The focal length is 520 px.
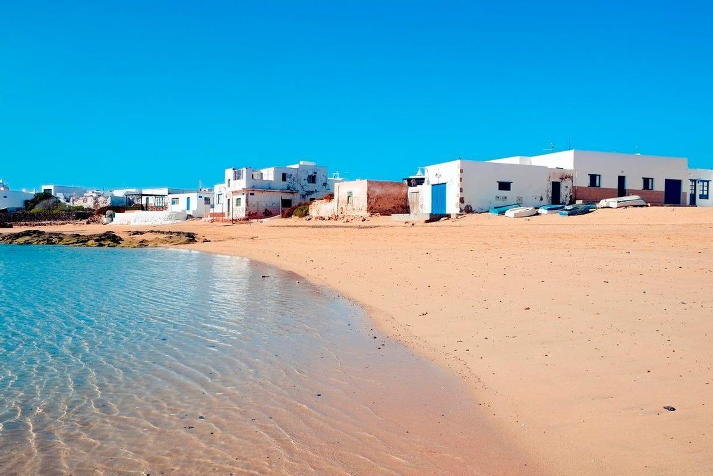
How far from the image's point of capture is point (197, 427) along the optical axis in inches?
174

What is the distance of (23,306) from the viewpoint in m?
10.9

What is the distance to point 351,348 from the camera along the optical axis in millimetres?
6891

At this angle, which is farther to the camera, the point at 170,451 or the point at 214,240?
the point at 214,240

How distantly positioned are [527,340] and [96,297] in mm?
9772

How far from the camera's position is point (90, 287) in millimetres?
13586

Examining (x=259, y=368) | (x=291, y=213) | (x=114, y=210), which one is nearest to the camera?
(x=259, y=368)

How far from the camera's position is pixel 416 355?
640 cm

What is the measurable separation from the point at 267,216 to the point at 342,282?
135ft

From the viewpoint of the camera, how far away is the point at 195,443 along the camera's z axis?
13.5ft

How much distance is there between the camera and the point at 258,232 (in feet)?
112

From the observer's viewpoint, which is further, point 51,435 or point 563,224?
point 563,224

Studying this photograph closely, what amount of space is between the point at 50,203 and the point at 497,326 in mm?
81992

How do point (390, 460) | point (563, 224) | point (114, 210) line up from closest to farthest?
point (390, 460)
point (563, 224)
point (114, 210)

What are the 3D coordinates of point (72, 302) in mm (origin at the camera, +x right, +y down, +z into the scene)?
(-6198, 1408, 11328)

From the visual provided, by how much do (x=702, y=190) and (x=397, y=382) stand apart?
4613 cm

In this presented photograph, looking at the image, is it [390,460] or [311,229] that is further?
[311,229]

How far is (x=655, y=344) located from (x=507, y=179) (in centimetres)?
3047

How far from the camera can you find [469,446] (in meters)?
3.87

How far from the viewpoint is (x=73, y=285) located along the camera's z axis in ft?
46.3

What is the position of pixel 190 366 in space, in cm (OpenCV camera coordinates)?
(-201, 155, 626)

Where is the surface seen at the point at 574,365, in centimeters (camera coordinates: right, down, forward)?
(225, 131, 535)

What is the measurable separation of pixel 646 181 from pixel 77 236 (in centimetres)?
4106
